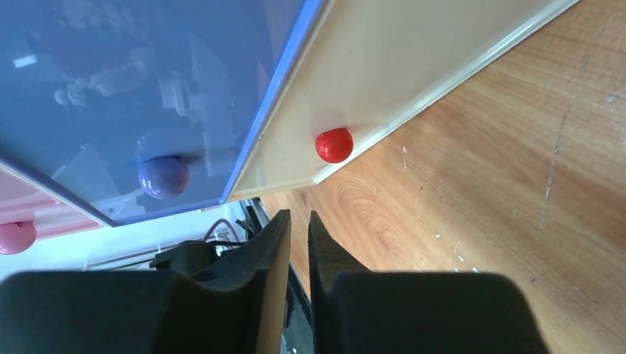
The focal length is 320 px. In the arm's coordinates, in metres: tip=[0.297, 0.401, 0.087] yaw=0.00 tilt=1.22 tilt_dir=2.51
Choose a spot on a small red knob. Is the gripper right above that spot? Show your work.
Small red knob: pixel (333, 141)
Where the gripper would land: (407, 197)
Error right in the picture: about -0.005 m
Error up in the picture: about 0.033 m
Picture right, in the arm's axes = (cos(yaw), sin(yaw)) = (cos(0.00), sin(0.00)) = (1.000, 0.000)
Picture up, in the arm's axes = (-sin(yaw), cos(yaw)) = (0.000, 1.000)
Move = error right * picture right + error up * picture up = -0.005 * (1.000, 0.000) + 0.033 * (0.000, 1.000) = (-0.005, 0.033) m
Goal = tip + move = (0.297, 0.401) + (-0.005, 0.033) = (0.292, 0.434) m
Length of the move = sqrt((-0.005)^2 + 0.033^2) = 0.033 m
Lined up (within 0.02 m)? 0.033 >= 0.02, so no
